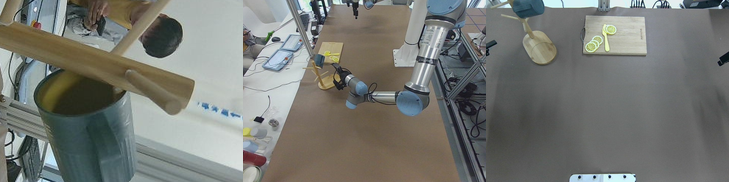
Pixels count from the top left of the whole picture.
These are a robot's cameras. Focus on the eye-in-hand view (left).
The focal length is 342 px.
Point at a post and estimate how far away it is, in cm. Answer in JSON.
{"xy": [25, 38], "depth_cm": 26.7}
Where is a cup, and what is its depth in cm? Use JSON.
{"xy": [88, 137], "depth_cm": 26.7}
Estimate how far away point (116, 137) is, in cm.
25.8
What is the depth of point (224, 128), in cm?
276.4
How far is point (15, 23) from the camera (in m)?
0.274
